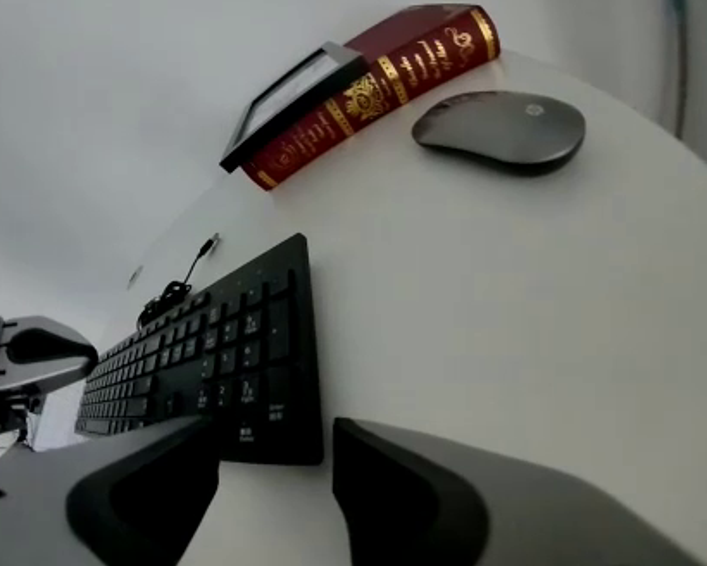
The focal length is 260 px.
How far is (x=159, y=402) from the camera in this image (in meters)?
0.125

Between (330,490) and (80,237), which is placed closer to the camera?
(330,490)

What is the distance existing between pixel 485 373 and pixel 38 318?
377 millimetres

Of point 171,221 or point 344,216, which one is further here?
point 171,221

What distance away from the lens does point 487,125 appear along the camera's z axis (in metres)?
0.146

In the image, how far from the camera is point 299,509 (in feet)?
0.298

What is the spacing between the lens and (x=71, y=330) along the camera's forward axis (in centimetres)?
16.2

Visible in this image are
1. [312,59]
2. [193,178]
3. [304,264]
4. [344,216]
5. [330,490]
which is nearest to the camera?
[330,490]

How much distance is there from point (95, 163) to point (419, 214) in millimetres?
559

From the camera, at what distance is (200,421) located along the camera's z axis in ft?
0.234

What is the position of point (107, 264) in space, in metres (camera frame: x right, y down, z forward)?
(-0.654, -0.060, 0.500)

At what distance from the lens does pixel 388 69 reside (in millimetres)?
196

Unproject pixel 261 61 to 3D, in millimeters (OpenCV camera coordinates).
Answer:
(-107, -317, 290)

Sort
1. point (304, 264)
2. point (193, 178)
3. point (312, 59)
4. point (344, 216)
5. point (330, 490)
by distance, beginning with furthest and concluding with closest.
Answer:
1. point (193, 178)
2. point (312, 59)
3. point (344, 216)
4. point (304, 264)
5. point (330, 490)

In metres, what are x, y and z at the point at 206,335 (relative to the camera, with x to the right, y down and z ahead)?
(-0.086, 0.032, 0.135)

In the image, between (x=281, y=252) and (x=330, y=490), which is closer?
(x=330, y=490)

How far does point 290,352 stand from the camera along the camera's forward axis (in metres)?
0.118

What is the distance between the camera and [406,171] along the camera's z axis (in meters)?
0.180

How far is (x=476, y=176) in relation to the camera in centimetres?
14.9

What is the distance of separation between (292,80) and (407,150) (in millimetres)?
213

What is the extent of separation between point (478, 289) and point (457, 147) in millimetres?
89

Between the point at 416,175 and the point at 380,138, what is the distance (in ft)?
0.229

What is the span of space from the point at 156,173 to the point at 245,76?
243mm
